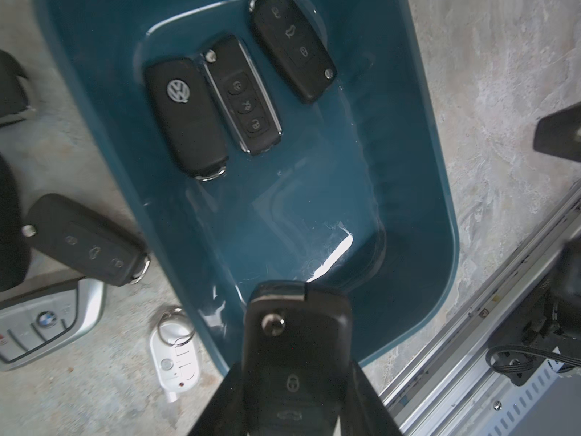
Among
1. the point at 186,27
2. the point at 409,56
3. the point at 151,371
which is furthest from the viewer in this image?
the point at 151,371

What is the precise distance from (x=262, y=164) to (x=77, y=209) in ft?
0.376

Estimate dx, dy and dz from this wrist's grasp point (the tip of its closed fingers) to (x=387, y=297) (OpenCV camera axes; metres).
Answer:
(0.068, 0.001, 0.081)

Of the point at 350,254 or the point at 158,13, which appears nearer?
the point at 158,13

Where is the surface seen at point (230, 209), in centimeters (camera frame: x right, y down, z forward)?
(-4.3, -0.5, 17.7)

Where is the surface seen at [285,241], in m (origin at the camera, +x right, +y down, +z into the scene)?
(-0.004, 0.017, 0.189)

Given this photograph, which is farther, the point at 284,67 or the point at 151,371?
the point at 151,371

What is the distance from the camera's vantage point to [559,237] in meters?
0.266

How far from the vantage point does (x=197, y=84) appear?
0.486 feet

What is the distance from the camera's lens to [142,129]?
0.150m

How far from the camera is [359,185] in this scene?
19.9cm

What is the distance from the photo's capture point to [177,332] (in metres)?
0.174

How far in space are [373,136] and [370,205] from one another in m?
0.051

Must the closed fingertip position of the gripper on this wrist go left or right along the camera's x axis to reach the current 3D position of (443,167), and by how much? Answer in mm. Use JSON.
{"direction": "right", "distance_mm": 94}

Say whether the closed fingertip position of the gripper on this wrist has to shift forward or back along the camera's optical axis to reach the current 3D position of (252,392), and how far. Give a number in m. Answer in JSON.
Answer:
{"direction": "back", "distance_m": 0.019}

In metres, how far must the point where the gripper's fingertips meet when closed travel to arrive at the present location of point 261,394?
0.023

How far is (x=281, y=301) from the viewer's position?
72 mm

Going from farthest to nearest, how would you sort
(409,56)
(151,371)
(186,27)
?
(151,371) → (186,27) → (409,56)

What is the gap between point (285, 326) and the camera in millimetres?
72

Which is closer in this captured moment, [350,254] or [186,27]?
[186,27]

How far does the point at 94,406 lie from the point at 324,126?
9.97 inches

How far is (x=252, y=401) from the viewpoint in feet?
0.244

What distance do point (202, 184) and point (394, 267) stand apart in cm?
16.0

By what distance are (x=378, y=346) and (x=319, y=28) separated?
0.201m

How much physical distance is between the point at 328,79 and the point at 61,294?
0.694 feet

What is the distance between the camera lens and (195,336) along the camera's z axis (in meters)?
0.179

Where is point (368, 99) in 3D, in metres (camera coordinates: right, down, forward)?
(0.057, -0.080, 0.177)
